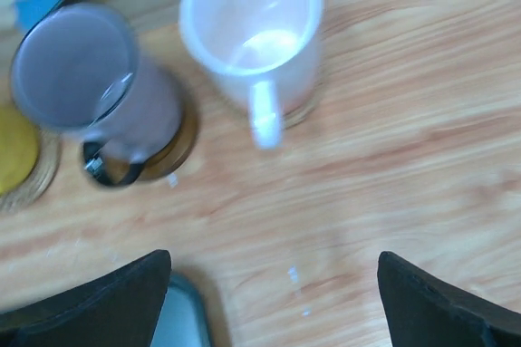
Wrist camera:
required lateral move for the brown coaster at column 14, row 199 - left
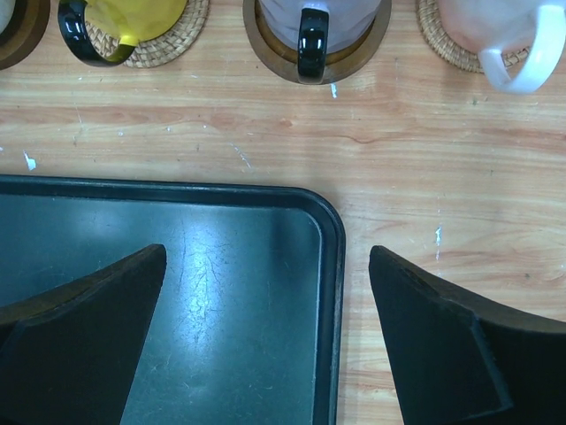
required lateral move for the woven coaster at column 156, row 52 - left
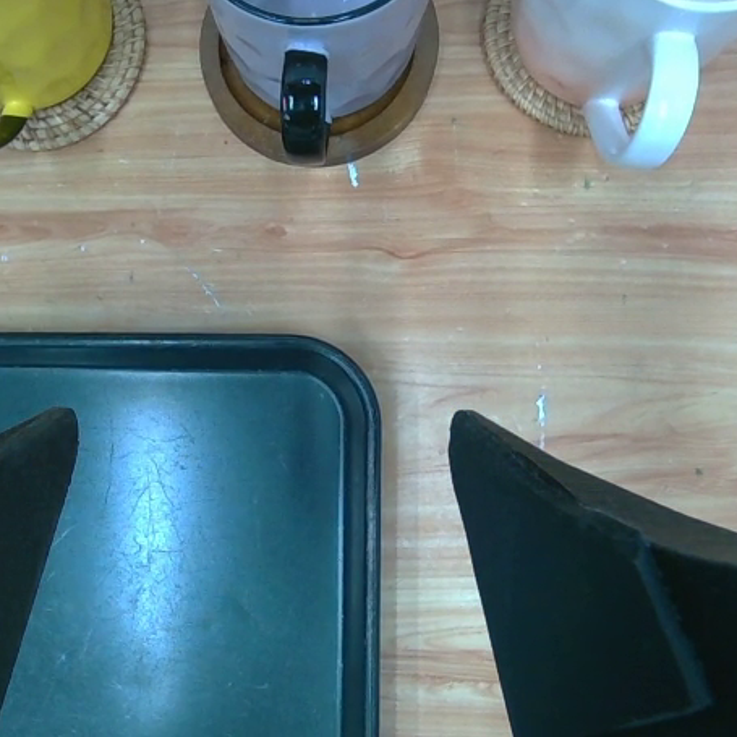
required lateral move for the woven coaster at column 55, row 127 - left
